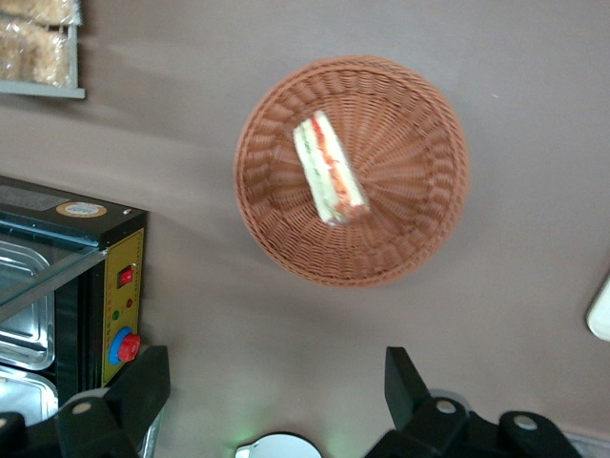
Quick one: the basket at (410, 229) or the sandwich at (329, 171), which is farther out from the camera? the basket
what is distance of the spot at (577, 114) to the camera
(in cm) 46.5 cm
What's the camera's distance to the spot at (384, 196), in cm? 50.9 cm
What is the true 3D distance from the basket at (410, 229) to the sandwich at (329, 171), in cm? 16.0 cm
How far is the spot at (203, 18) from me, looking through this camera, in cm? 47.5 cm
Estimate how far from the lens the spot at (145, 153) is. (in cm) 53.9 cm
